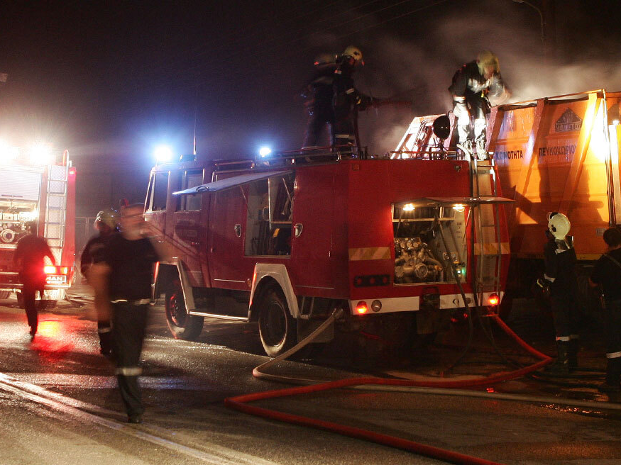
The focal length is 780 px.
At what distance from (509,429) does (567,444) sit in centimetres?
55

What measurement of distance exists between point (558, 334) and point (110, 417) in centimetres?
530

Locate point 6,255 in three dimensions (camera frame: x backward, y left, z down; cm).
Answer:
(-1515, 597, 45)

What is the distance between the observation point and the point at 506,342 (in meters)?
11.7

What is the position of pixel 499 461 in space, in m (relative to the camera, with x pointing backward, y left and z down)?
(-5.50, -1.31, 1.59)

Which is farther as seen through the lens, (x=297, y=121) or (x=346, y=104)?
(x=297, y=121)

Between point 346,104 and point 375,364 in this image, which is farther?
point 346,104

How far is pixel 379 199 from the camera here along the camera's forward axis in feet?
31.0

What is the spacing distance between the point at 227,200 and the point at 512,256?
475 cm

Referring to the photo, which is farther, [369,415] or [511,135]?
[511,135]

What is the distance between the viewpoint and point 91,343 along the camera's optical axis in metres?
11.3

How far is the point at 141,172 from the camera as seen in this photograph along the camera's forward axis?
42.0 metres

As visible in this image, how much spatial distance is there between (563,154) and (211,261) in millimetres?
5667

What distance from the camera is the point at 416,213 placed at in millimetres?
10298

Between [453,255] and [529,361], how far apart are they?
164 centimetres

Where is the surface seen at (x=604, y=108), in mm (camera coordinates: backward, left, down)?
(-11760, -4348, -1835)

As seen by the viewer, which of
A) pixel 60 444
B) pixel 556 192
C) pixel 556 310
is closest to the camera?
pixel 60 444

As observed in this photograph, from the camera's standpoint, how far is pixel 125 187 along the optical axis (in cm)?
4282

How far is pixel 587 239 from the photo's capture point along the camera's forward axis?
38.9ft

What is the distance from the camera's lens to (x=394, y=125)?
17.2 metres

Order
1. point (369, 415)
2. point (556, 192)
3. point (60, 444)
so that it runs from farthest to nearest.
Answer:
point (556, 192), point (369, 415), point (60, 444)

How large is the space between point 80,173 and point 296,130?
69.9 ft

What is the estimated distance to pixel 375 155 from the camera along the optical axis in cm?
979
